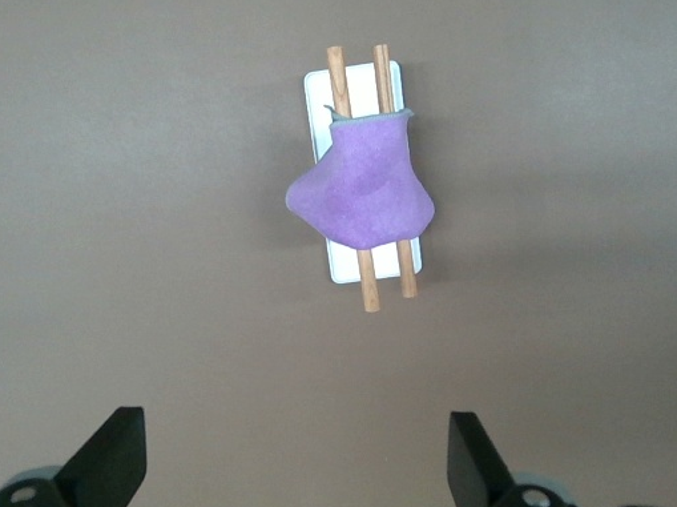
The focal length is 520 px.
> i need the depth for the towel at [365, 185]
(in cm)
45.5cm
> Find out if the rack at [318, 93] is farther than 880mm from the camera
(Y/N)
N
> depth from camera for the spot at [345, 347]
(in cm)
63.0cm
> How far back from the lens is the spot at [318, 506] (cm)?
67.0cm
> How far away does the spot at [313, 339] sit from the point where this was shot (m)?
0.629m
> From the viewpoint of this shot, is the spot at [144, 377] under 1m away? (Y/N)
Y
